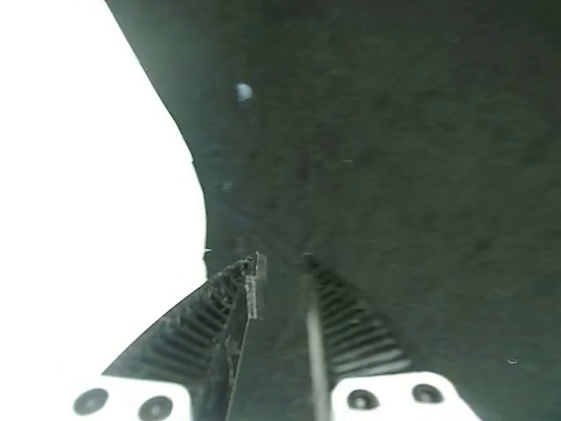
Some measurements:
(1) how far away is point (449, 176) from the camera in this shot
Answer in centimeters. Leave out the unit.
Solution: 20.5
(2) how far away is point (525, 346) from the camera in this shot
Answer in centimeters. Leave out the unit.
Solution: 22.2
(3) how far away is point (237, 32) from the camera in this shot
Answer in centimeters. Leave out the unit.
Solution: 19.1
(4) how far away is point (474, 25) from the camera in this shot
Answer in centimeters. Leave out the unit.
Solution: 19.2
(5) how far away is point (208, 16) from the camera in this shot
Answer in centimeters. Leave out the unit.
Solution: 18.9
